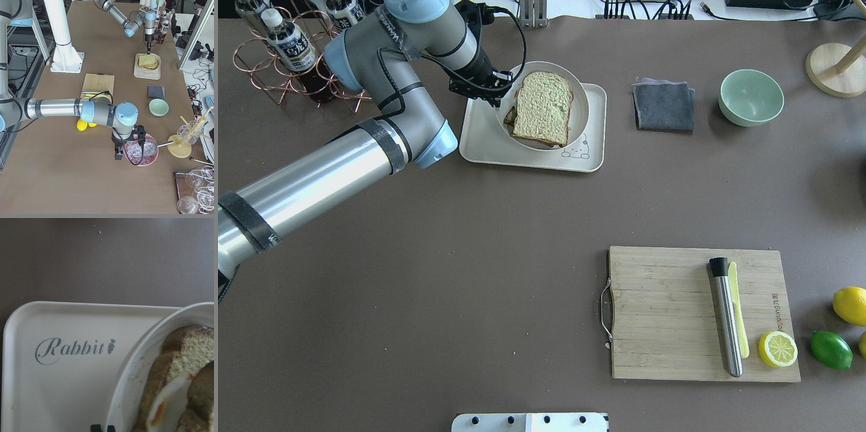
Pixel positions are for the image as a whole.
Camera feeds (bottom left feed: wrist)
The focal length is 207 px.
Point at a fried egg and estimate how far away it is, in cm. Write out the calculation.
Pixel: (168, 405)
Opposite edges: (157, 396), (185, 409)
Size in the image = sqrt((185 - 157)^2 + (409 - 396)^2) = 31 px
True size ≈ 2.2 cm
Distance = focal length * true size / size in the image = 207 * 2.2 / 31 = 14.7 cm
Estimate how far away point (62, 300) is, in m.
0.23
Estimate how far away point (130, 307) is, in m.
0.26
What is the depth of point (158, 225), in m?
0.29
